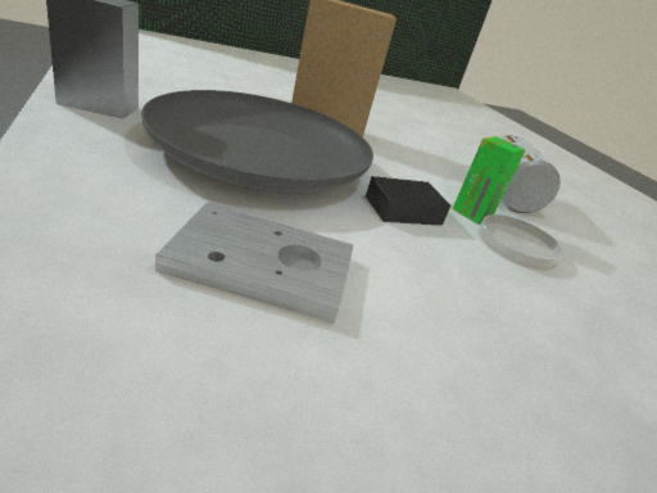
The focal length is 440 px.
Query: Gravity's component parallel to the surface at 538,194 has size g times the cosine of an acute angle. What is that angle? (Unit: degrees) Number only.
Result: 0
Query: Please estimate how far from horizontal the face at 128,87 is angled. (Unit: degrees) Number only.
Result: 90
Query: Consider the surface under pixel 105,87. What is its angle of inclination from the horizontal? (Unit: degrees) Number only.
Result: 90
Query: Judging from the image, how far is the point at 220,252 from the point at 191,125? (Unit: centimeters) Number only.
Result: 29
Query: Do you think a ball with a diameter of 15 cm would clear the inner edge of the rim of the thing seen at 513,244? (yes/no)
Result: no
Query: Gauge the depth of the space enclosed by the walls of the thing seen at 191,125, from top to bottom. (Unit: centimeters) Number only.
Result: 3
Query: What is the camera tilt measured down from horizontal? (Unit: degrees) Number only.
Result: 31
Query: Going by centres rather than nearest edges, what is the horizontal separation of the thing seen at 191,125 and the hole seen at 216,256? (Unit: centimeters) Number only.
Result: 25
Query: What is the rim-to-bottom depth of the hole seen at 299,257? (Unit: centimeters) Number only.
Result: 1
